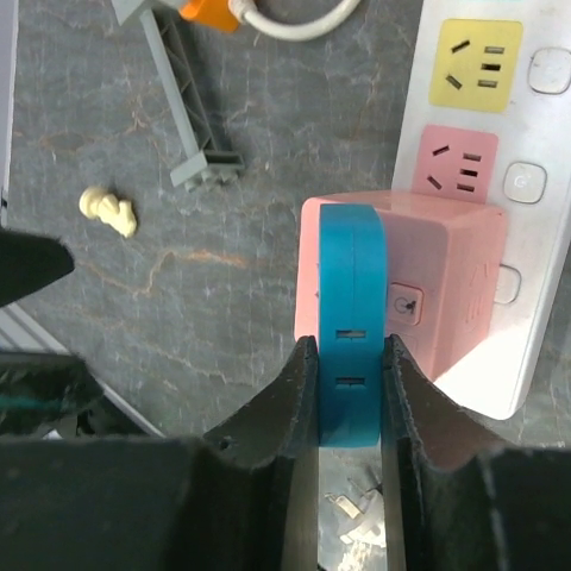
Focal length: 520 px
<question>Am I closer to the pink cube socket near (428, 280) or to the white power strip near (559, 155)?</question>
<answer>the pink cube socket</answer>
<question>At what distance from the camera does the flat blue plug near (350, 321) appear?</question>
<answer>12.4 centimeters</answer>
